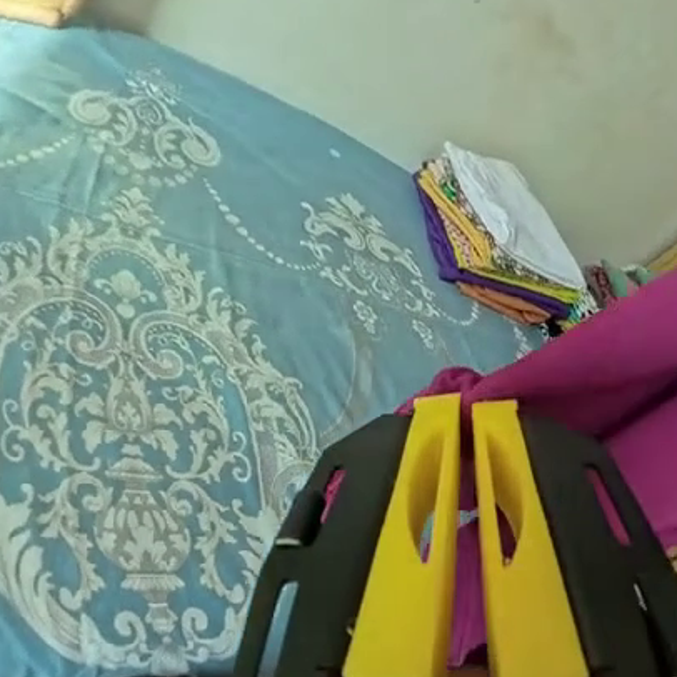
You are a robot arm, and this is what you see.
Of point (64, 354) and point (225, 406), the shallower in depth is point (64, 354).
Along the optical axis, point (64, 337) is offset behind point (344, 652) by thirty-five centimetres.
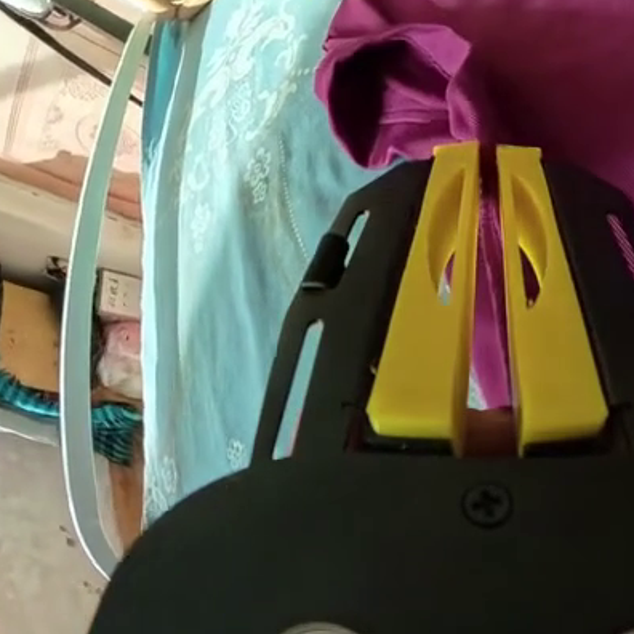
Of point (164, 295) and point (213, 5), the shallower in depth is point (164, 295).
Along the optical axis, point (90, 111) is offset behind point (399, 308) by one hundred fourteen centimetres.
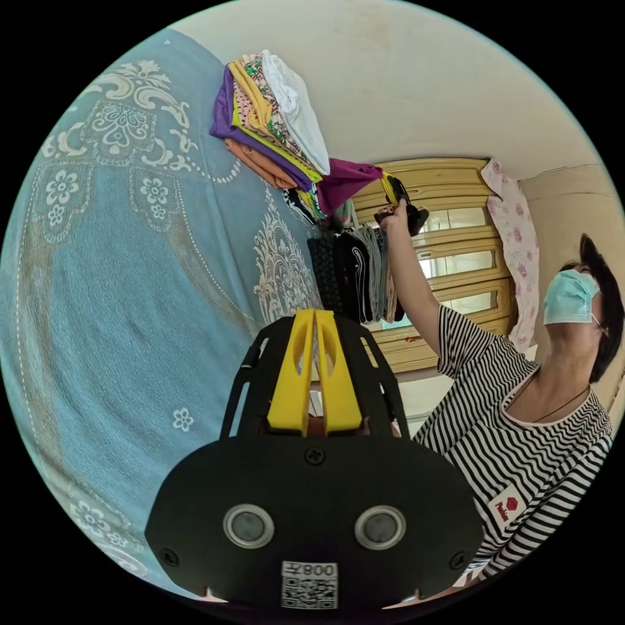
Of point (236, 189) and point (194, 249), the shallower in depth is point (194, 249).
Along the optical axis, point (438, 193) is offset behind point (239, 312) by eighty-one centimetres.
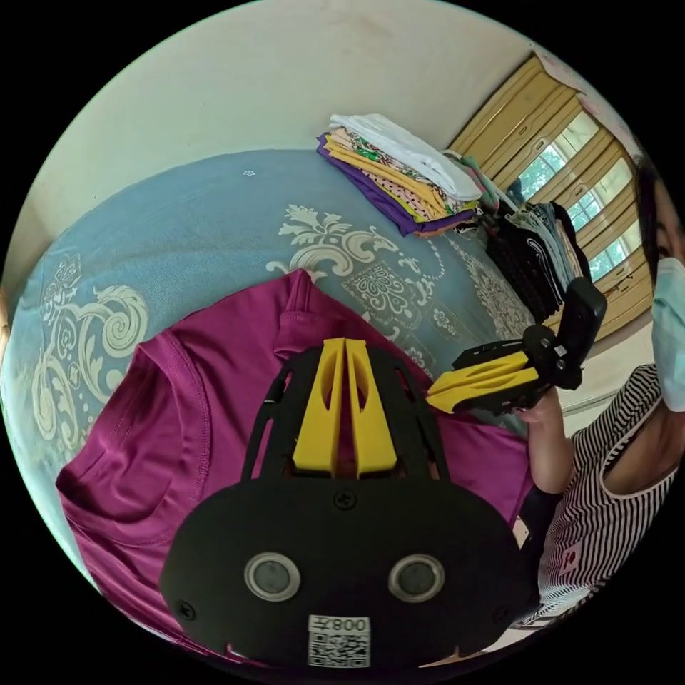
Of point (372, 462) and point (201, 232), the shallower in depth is point (372, 462).
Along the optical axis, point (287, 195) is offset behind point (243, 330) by twelve centimetres.
